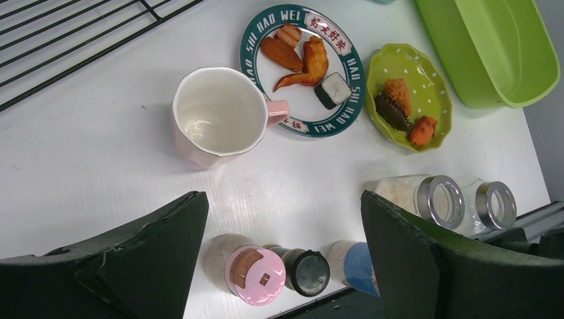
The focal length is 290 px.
- Viewing this photo on a small screen that starts at the top and scrolls down, which of the pink mug or the jar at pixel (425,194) comes into view first?
A) the jar
B) the pink mug
- B
- Would pulling the jar toward the pink mug mean dragging it to the left in the image?
A) yes
B) no
- A
- If the jar were pushed sideways toward the image's middle, would it go left or right?
A) right
B) left
- B
- If someone said the camera shows the pink mug on the gripper's left, would you disagree or agree?
A) agree
B) disagree
- A
